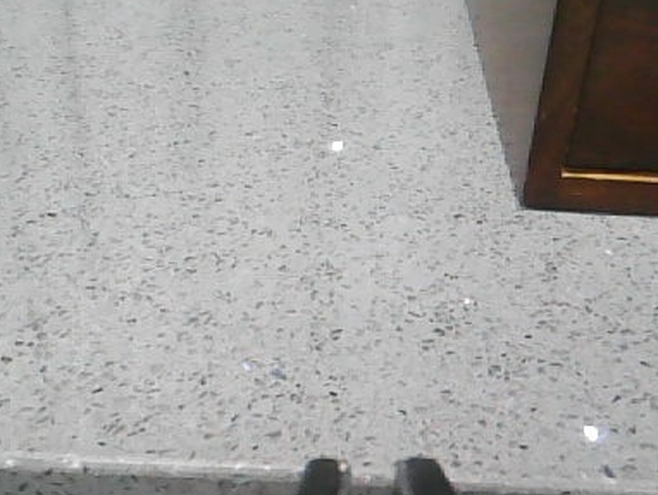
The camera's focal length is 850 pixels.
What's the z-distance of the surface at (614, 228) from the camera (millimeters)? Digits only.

274

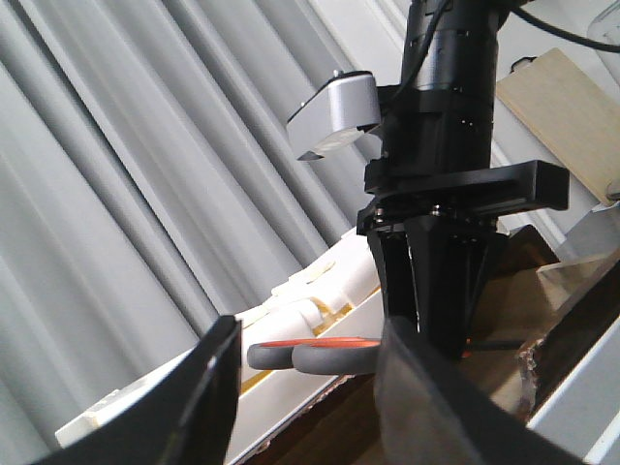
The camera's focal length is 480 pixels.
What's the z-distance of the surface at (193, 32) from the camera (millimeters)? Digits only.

987

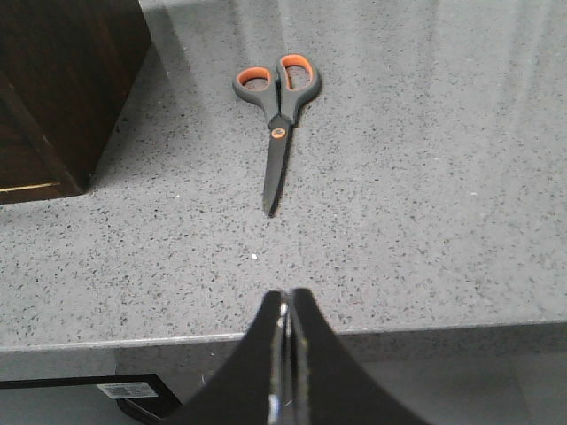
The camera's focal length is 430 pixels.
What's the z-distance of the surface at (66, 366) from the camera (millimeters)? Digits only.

262

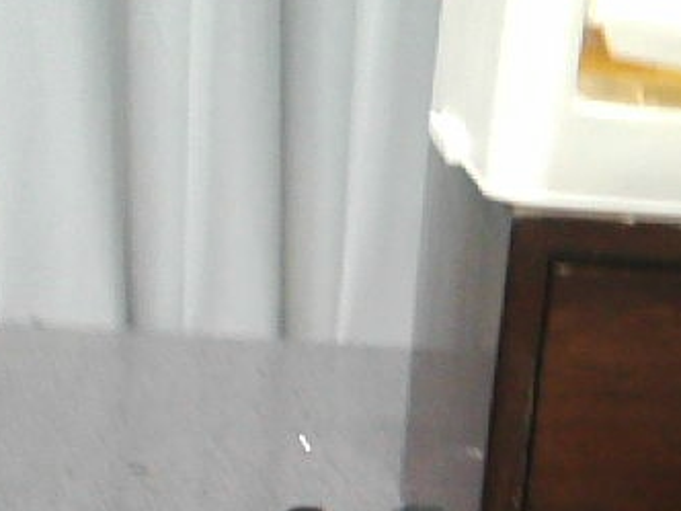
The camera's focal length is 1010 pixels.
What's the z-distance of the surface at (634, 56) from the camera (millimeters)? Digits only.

280

